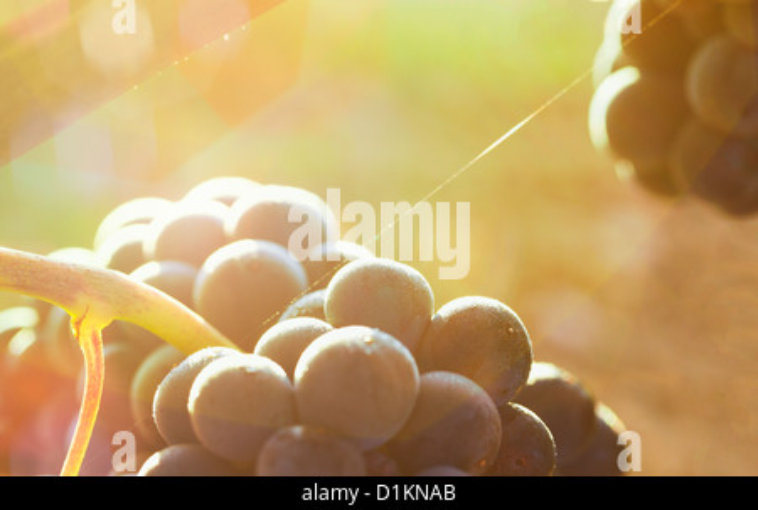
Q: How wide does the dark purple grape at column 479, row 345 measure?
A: 1.4 centimetres.
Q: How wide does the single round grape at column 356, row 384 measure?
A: 1.4 centimetres.
